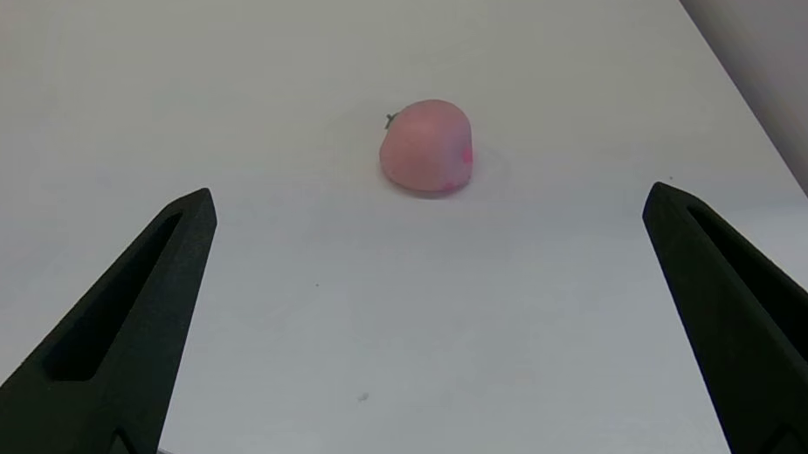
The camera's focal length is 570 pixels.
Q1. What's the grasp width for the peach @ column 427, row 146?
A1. About 58 millimeters

